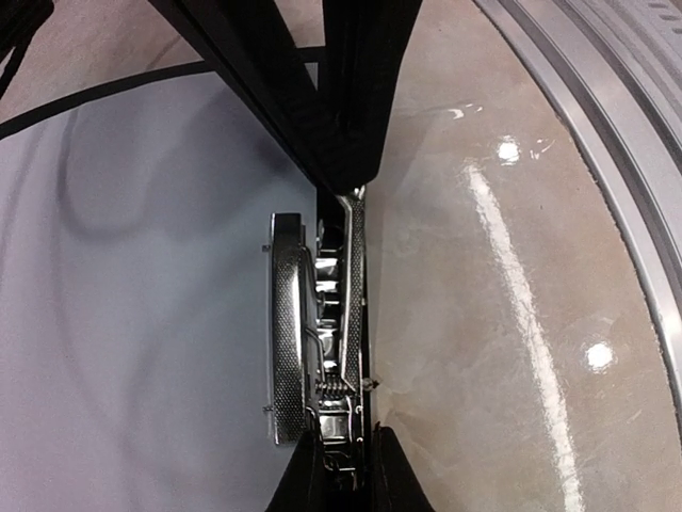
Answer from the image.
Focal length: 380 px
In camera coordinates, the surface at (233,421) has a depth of 108 mm.
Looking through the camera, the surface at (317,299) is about 113 mm away.
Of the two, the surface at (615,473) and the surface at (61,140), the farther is the surface at (61,140).
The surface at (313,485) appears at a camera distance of 66 mm.
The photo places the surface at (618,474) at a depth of 79 mm.
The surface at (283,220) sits 120 mm from the camera.
